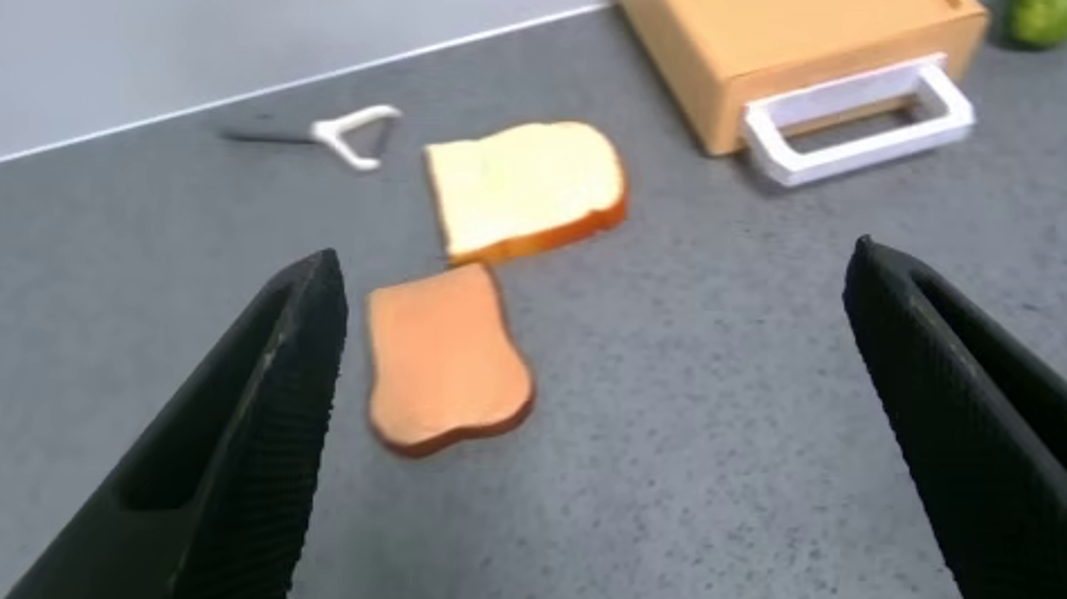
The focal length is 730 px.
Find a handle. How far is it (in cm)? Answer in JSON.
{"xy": [793, 167], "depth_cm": 47.1}
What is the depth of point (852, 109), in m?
0.526
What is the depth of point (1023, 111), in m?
0.540
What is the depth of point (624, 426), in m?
0.427
